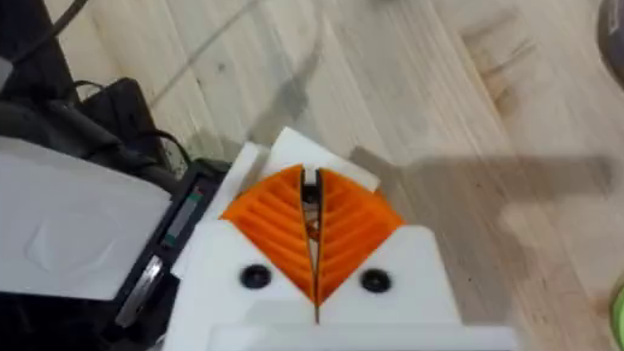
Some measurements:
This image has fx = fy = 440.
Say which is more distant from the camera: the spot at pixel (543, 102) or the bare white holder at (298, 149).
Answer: The spot at pixel (543, 102).
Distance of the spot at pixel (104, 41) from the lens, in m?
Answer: 0.445 m.
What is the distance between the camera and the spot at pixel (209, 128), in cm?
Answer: 41.5 cm.
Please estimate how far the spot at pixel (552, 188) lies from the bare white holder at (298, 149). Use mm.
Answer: 230 mm.
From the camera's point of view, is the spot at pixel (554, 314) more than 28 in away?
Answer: No.
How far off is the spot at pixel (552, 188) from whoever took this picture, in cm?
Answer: 33.9 cm.
